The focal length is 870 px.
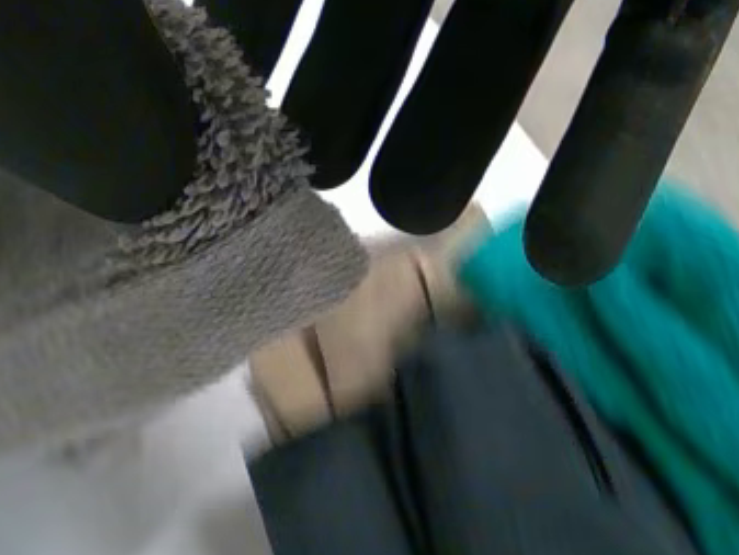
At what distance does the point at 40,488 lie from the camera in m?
0.26

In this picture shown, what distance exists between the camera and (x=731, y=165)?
2.103ft

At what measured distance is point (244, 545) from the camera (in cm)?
30.3

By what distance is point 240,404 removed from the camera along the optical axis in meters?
0.32
